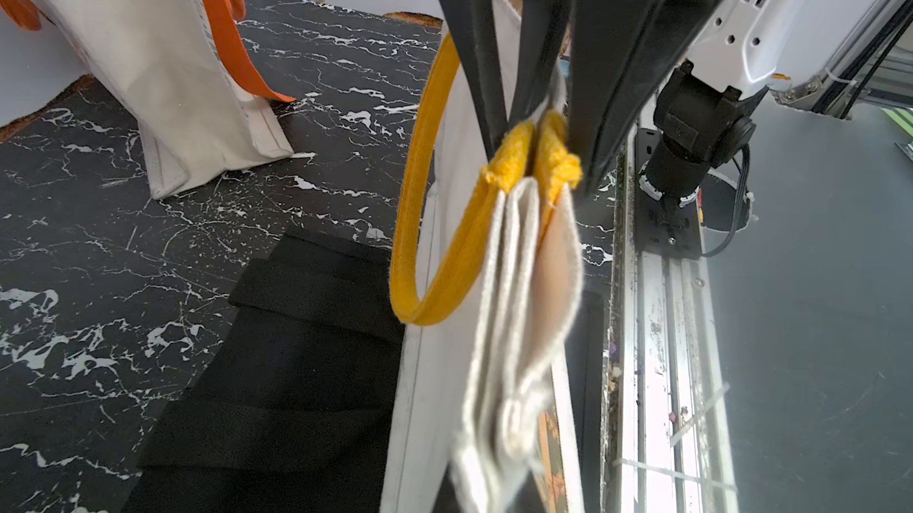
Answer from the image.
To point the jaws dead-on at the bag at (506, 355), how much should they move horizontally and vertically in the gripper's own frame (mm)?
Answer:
Right: 3 millimeters, then up: 34 millimeters.
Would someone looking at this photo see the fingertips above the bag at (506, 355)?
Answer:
No.
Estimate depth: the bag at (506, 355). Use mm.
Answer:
Approximately 78 millimeters.
